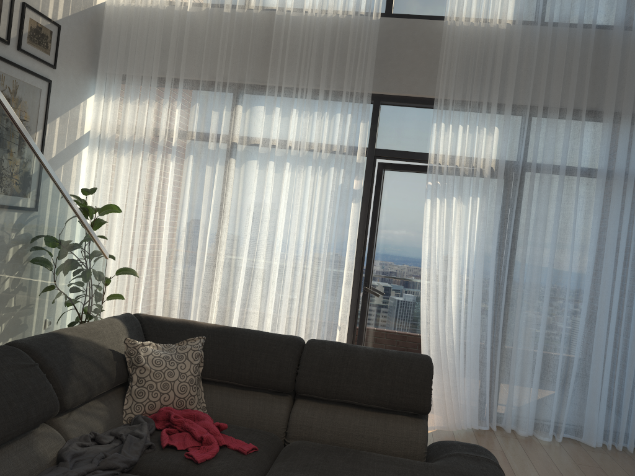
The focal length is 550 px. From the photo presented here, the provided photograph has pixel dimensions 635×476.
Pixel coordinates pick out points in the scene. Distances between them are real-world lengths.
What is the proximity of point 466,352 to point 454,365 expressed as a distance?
0.17 metres

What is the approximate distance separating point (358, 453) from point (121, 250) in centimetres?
295

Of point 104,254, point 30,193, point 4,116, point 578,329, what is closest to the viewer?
point 4,116

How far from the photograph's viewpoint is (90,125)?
15.2 ft

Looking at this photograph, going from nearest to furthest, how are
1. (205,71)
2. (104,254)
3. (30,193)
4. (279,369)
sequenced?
(30,193), (279,369), (104,254), (205,71)

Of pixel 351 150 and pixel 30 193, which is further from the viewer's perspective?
pixel 351 150

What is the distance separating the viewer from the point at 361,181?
4.25 meters

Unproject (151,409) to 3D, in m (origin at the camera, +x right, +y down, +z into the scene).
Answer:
(-0.73, 0.76, 2.42)

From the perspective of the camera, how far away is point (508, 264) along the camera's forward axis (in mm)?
4190

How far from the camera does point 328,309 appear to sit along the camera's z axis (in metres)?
4.27

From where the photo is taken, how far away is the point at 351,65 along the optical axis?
428 centimetres

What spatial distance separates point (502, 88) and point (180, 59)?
103 inches

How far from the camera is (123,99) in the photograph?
14.9 feet

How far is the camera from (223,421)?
2589mm

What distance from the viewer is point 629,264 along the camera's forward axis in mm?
3957

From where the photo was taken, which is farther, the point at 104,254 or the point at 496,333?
the point at 496,333

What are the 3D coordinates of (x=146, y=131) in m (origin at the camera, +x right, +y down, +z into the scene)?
(-1.39, -0.87, 4.49)

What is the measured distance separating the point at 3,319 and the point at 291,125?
277cm

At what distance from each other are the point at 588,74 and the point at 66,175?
13.4 feet

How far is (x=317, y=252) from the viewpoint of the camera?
4373mm

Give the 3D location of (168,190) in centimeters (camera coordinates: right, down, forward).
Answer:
(-121, -39, 447)

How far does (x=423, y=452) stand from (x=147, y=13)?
396 cm
